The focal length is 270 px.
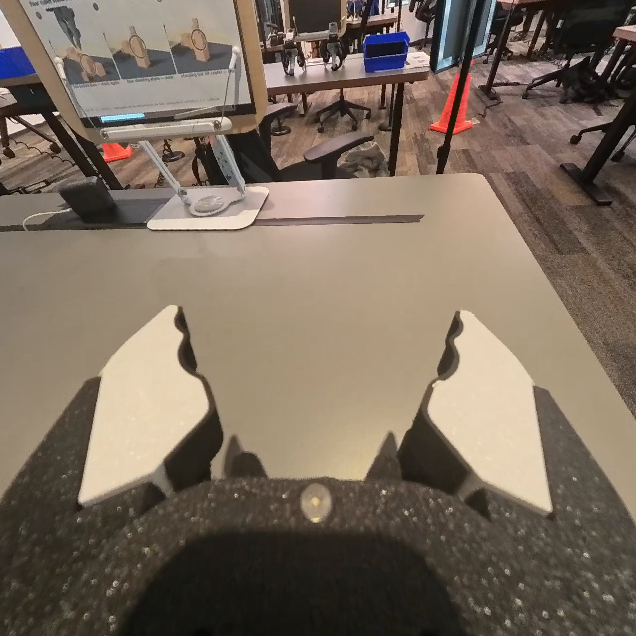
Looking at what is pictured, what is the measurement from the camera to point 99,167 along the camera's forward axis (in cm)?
211.9

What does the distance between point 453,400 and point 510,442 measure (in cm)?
1.5

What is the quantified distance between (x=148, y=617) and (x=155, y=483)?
0.023 m

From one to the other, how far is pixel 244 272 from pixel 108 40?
35.0 cm

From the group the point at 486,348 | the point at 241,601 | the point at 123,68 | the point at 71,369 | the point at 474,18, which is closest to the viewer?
the point at 241,601

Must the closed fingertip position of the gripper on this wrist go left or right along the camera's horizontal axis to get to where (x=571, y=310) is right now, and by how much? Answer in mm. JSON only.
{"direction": "right", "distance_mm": 1119}

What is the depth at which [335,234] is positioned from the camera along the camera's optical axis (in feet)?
1.512

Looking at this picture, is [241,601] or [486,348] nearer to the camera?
[241,601]

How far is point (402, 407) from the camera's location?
0.862ft

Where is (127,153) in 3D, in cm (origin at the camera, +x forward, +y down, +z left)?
(312.5, -192.6, 223.3)

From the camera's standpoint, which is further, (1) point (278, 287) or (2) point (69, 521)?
(1) point (278, 287)

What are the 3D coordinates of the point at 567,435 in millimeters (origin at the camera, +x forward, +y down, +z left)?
(66, 29, -62)

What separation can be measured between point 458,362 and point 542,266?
1.714 metres

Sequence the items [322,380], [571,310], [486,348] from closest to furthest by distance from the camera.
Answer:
[486,348] < [322,380] < [571,310]

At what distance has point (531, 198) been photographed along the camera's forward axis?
177.3cm

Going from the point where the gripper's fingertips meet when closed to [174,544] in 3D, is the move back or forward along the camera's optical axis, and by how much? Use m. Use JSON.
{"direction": "back", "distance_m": 0.100}

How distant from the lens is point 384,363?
0.295m

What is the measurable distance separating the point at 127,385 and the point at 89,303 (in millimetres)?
444

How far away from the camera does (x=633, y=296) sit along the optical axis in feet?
3.901

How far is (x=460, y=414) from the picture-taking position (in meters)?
0.071

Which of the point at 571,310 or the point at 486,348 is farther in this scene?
the point at 571,310

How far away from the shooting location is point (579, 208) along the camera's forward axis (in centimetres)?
164.9

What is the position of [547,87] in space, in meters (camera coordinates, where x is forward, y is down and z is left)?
(3.228, -2.791, -2.775)

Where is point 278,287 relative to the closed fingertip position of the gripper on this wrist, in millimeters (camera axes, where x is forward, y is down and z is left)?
(246, -35, 58)

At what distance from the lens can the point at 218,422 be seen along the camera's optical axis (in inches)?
2.85

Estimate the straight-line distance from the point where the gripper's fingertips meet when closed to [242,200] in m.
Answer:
0.513

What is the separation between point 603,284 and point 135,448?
183.5cm
